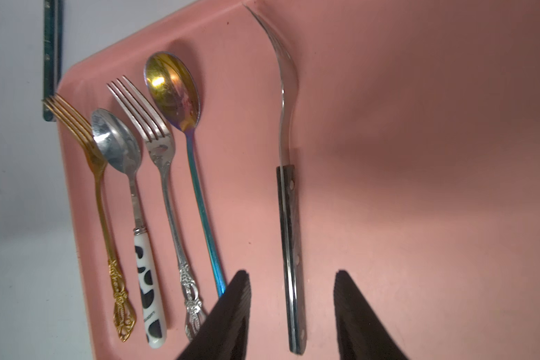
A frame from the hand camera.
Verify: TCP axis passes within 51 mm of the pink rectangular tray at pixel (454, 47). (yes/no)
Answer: No.
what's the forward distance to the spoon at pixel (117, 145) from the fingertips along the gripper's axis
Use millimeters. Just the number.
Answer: 112
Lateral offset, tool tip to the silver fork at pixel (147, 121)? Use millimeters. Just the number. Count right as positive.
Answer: -118
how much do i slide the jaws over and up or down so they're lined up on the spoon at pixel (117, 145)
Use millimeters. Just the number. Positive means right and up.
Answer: [-146, 4]
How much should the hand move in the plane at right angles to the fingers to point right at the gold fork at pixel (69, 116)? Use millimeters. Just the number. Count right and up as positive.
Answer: [-193, 22]
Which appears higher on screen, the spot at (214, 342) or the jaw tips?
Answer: The jaw tips.
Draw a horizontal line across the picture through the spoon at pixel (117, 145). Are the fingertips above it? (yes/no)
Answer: No.
